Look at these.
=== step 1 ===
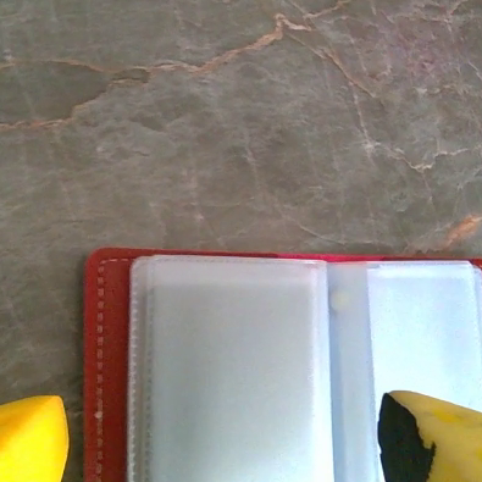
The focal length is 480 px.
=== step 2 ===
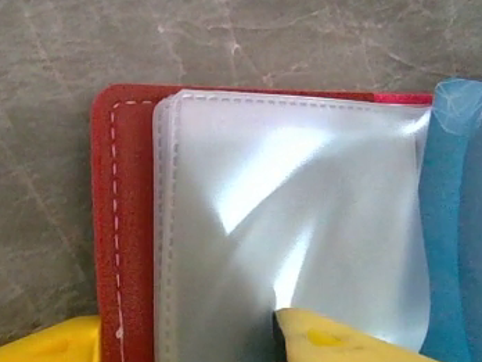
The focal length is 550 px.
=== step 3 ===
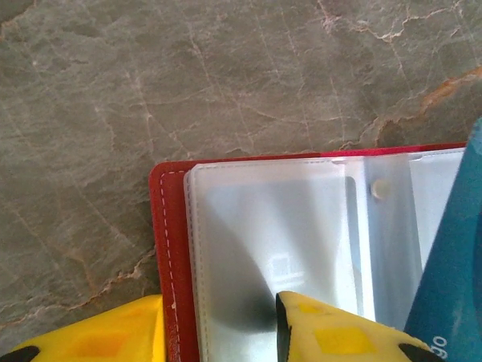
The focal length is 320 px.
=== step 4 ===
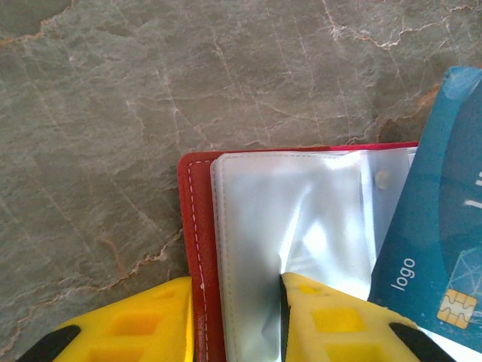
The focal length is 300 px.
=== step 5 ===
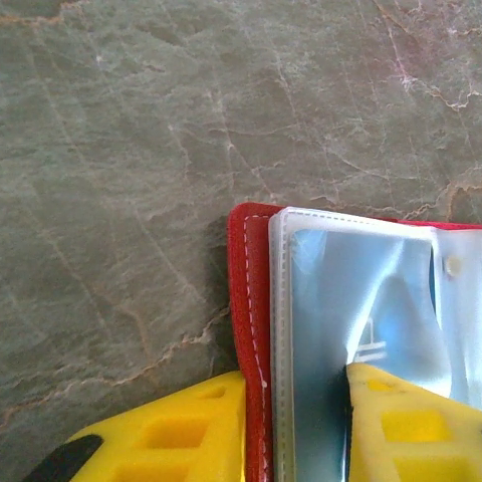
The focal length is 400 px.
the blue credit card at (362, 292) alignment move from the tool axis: right 1.5 cm, up 1.8 cm
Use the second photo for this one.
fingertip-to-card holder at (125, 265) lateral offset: left 1.2 cm
